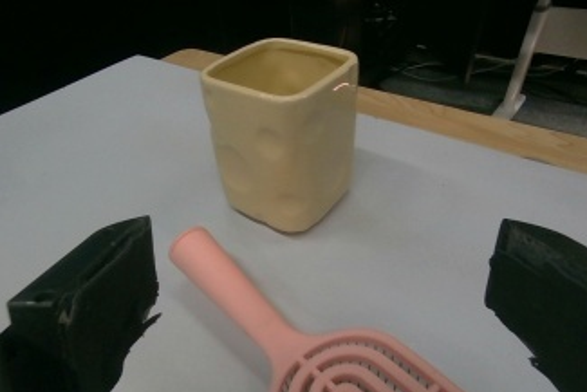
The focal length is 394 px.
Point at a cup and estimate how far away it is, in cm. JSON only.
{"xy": [282, 136], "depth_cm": 22.7}
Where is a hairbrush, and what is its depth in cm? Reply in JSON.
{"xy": [260, 306], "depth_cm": 21.7}
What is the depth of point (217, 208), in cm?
31.9
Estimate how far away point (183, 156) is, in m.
0.380
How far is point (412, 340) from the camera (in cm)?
22.3
